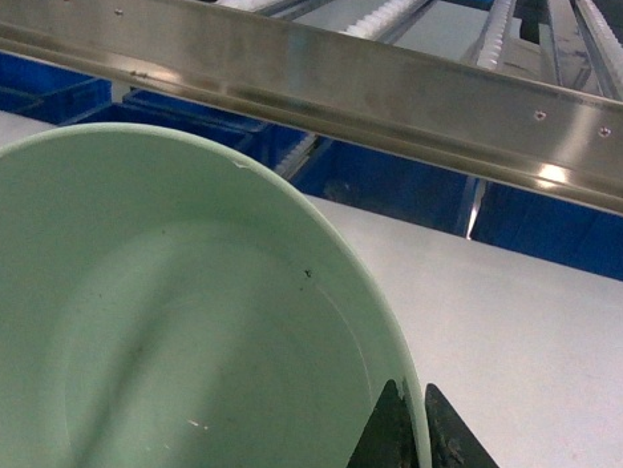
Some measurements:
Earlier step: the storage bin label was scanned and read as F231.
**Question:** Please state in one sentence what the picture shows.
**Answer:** The picture shows a pale green, rounded dish-like item close to the camera at the tips of a dark gripper, above a white surface with blue containers and metal framework behind.

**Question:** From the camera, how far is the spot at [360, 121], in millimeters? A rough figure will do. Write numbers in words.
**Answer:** Five hundred thirty-four millimetres

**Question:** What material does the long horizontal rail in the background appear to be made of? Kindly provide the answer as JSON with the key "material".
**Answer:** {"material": "metal"}

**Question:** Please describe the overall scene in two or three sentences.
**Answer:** A pale green, round, dish-like object fills the lower left of the view, with the dark tips of a gripper at its near edge. Behind it lies a plain white surface. Beyond that are blue bins and a shiny metal rail, with further metal bars above.

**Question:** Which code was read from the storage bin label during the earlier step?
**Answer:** F231

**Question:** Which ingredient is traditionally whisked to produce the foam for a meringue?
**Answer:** Egg whites

